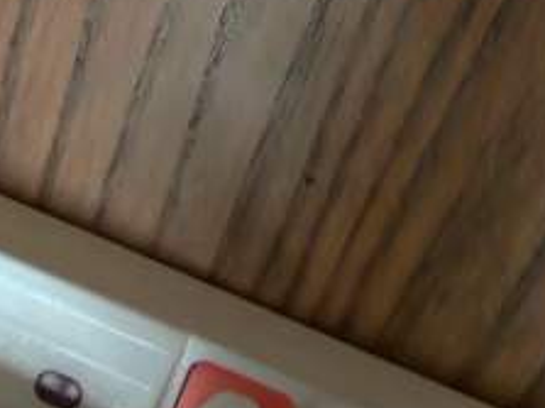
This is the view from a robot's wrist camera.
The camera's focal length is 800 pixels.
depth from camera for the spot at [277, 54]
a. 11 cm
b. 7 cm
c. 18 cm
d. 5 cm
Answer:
a
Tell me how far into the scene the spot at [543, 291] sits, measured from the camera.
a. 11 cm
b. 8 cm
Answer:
a
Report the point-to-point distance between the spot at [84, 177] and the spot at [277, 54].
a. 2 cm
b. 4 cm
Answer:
b
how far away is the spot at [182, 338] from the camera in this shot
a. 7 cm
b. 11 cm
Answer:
b
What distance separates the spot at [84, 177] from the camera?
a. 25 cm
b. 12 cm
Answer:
b
